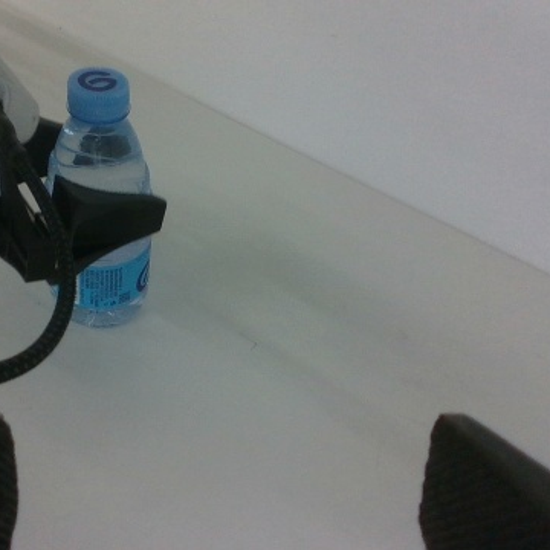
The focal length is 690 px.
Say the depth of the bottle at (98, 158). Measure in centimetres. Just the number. 36
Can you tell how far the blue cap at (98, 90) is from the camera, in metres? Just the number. 0.34
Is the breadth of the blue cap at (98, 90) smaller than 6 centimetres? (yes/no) Yes
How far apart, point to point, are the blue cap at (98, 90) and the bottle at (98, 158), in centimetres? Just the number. 3
